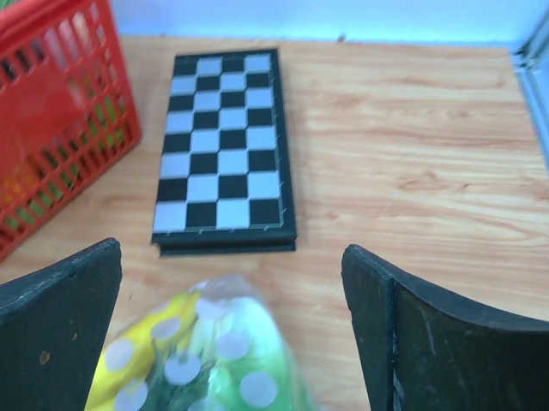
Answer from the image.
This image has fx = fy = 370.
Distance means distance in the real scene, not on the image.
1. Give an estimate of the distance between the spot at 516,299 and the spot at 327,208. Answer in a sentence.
From the spot at 516,299 to the spot at 327,208 it is 8.5 inches.
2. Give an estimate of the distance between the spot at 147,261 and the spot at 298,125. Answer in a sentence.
From the spot at 147,261 to the spot at 298,125 it is 10.9 inches.
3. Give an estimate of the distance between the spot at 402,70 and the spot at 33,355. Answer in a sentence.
From the spot at 402,70 to the spot at 33,355 it is 24.0 inches.
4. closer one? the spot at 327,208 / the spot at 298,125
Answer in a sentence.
In the comparison between the spot at 327,208 and the spot at 298,125, the closer to the camera is the spot at 327,208.
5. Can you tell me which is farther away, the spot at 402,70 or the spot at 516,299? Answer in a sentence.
Of the spot at 402,70 and the spot at 516,299, the more remote from the camera is the spot at 402,70.
